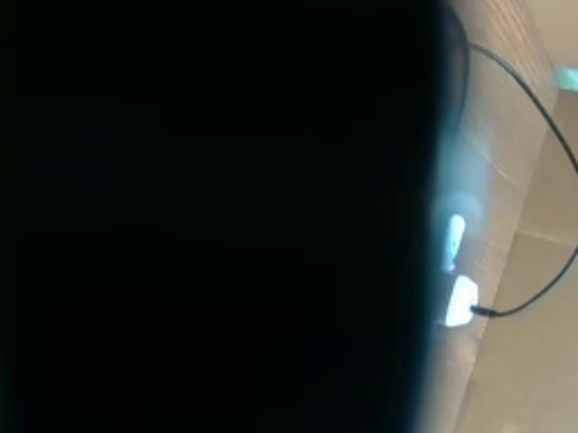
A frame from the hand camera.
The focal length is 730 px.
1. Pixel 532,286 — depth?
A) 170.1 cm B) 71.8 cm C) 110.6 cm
C)
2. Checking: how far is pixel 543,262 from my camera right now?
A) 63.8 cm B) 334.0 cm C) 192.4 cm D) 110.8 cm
D)
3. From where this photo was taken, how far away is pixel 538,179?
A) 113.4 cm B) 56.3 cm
A)
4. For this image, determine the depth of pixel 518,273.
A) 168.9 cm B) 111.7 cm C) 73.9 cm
B)
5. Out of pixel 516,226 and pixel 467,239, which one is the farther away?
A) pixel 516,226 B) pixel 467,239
A)
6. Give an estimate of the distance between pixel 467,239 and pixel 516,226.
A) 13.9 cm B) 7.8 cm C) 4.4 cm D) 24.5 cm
D)
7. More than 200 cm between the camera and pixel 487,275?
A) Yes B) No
B)
